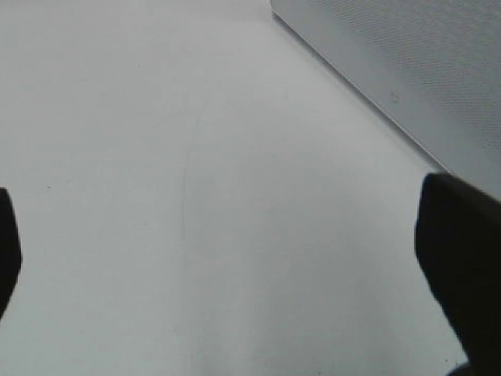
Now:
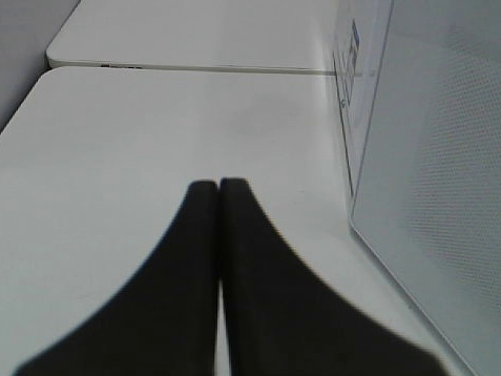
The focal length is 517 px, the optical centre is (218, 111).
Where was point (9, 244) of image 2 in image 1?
[16, 56]
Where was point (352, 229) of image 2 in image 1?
[274, 14]
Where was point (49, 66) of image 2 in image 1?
out of view
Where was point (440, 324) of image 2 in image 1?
[330, 60]
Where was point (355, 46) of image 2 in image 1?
out of view
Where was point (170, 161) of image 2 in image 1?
out of view
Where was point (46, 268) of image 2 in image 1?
[49, 68]
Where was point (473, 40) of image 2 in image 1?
out of view
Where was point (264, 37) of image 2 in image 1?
out of view
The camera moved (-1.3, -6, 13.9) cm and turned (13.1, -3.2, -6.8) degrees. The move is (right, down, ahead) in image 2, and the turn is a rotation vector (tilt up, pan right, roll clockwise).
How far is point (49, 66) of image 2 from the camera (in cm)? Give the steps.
In image 1: out of view, so can't triangulate
Depth by eye ≈ 65.6 cm
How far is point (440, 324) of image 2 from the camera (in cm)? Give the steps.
In image 1: (330, 60)
Lens distortion: small
Without the rotation = (330, 60) rotated by (-13.1, 3.2, 6.8) degrees = (360, 194)
Shift in y = 194 − 324 = -130 px
Pixels from centre = 194 − 111 = 83 px
Depth = (focal length × move down − pixels from centre × move ahead) / shift = (517 × (-6) − 83 × 13.9) / (-130) = (-3102 − 1153.7) / (-130) = -4255.7 / (-130) = 32.7 cm
